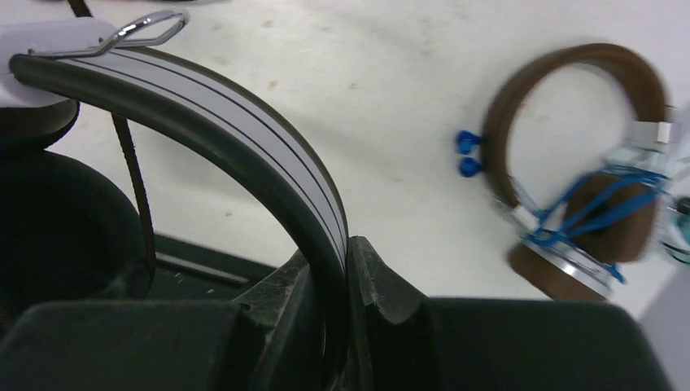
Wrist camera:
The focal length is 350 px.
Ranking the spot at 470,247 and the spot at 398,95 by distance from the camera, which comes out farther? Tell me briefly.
Farther: the spot at 470,247
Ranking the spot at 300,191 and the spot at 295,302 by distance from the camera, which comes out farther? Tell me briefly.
Farther: the spot at 300,191
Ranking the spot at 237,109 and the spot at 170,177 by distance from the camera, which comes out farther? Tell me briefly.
Farther: the spot at 170,177
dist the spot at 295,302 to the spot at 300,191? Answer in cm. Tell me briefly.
approx 3.3 cm
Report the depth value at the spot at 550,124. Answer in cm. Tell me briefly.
It's roughly 30.8 cm from the lens.
